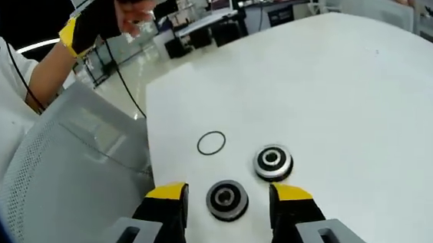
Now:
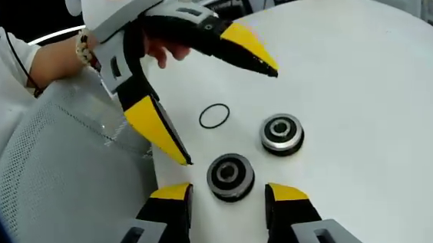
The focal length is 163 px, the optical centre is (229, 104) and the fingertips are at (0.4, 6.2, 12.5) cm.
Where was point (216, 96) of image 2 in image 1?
[213, 124]
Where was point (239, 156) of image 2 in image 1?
[235, 183]
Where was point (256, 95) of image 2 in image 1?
[250, 123]
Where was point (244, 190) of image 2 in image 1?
[239, 212]
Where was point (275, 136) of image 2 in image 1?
[267, 165]
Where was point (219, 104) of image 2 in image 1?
[215, 132]
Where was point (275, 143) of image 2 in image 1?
[267, 171]
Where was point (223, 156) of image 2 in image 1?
[220, 182]
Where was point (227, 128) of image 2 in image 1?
[223, 155]
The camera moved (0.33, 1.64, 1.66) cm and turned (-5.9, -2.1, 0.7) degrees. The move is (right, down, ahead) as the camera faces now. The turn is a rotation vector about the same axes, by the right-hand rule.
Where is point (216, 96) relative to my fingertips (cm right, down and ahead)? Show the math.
Match in image 1: (213, 124)
Lens distortion: small
With the camera's turn undone = (213, 124) rotated by (5.9, 2.1, -0.7) degrees = (219, 107)
Parallax in y = 107 - 96 = 11 px
Pixels from centre = 107 - 104 = 3 px
Depth = (focal length * move down - pixels from centre * move ahead) / parallax = (163 * 1.64 - 3 * 1.66) / 11 = (267.32 - 4.98) / 11 = 262.34 / 11 = 23.8 cm
Right of the camera = (x - centre x) * depth / focal length = (216 - 229) * 23.8 / 163 = -1.9 cm
Down from the camera = (y - centre y) * depth / focal length = (96 - 104) * 23.8 / 163 = -1.2 cm
From the fingertips = (right, down, depth) - fingertips = (-1.9, -1.2, 23.8) - (0.4, 6.2, 12.5) = (-2.3, -7.4, 11.3) cm
Between the fingers? no
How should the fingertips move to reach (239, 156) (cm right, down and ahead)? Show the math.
Match in image 1: (235, 183)
Lens distortion: small
With the camera's turn undone = (235, 183) rotated by (5.9, 2.1, -0.7) degrees = (241, 163)
Parallax in y = 163 - 156 = 7 px, too small to triangulate
Estimated depth: about 13.9 cm
Right of the camera: about 0.9 cm
Down from the camera: about 4.6 cm
From the fingertips = (right, down, depth) - fingertips = (0.9, 4.6, 13.9) - (0.4, 6.2, 12.5) = (0.5, -1.6, 1.4) cm
Between the fingers? maybe
